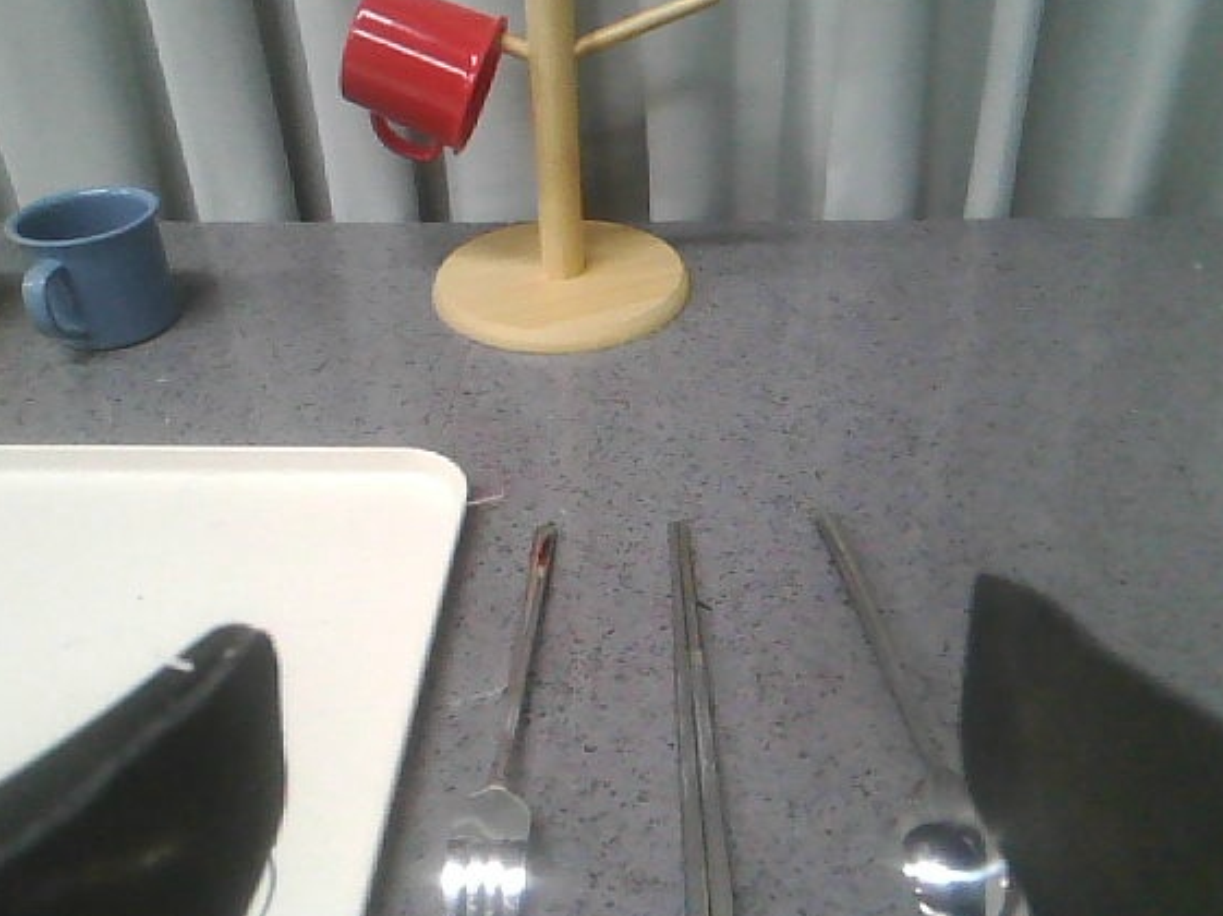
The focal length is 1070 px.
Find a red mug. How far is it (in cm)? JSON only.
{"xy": [424, 53], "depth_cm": 54.7}
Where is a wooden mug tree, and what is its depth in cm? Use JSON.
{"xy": [559, 284], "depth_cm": 61.6}
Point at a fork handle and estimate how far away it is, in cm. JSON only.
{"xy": [543, 539], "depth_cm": 44.6}
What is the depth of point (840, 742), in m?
0.360
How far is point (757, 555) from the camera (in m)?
0.437
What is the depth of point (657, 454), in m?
0.497
